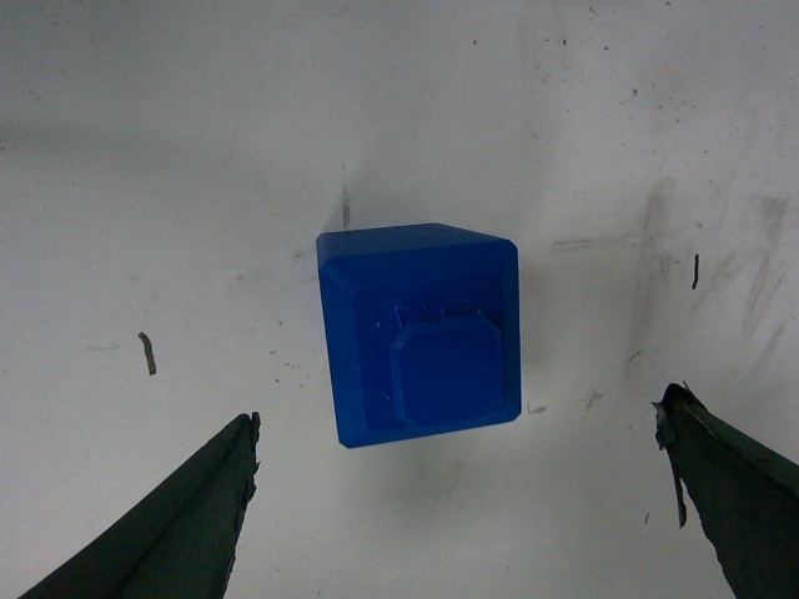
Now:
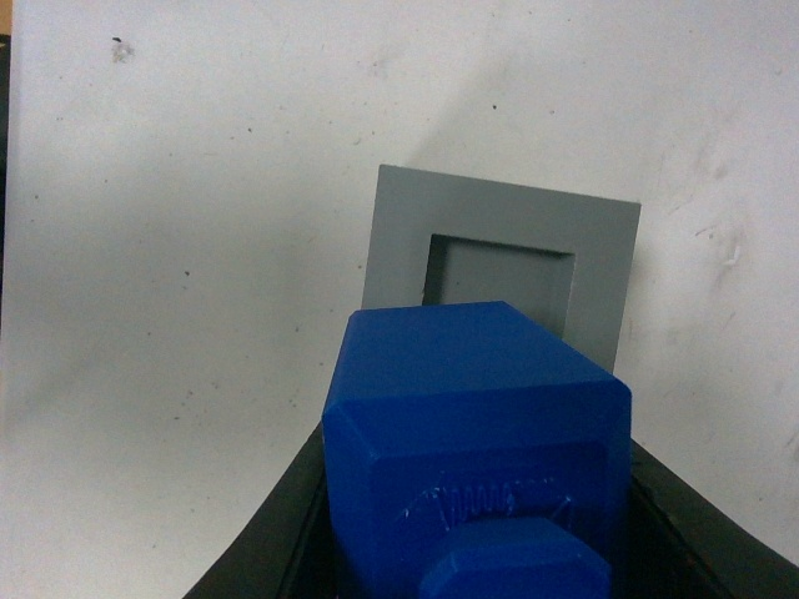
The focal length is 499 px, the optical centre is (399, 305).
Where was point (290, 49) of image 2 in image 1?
out of view
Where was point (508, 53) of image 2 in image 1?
out of view
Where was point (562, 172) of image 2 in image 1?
out of view
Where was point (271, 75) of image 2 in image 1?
out of view
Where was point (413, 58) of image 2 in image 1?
out of view
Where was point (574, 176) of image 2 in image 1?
out of view
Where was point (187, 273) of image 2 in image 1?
out of view
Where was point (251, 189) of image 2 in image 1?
out of view
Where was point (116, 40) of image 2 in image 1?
out of view
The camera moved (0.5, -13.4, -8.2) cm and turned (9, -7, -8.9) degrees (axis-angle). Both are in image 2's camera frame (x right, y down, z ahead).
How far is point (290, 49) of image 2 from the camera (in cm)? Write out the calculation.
In image 1: out of view, so can't triangulate
Estimated depth: about 23.8 cm
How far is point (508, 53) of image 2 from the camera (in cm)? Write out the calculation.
In image 1: out of view, so can't triangulate
Estimated depth: about 24.5 cm
